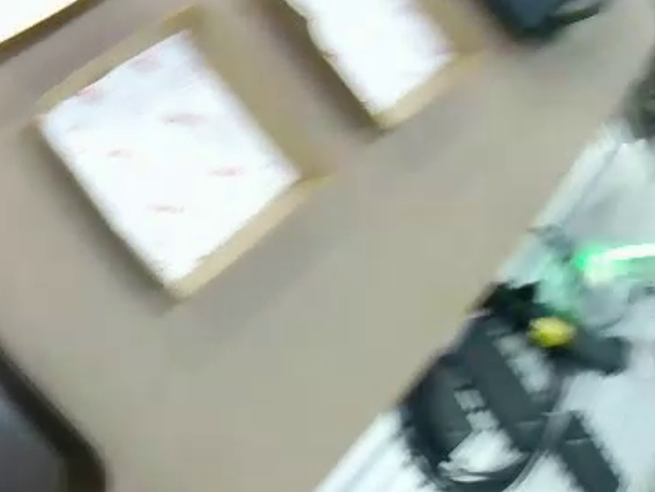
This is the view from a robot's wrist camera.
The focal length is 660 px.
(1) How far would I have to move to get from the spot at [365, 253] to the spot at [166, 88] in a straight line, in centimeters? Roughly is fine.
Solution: about 18 centimeters
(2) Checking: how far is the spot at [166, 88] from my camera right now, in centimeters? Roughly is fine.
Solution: about 41 centimeters
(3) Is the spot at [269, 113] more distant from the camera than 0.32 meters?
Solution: yes
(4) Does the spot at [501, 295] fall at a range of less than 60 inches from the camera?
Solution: yes
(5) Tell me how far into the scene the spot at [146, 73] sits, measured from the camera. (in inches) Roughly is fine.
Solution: about 16 inches
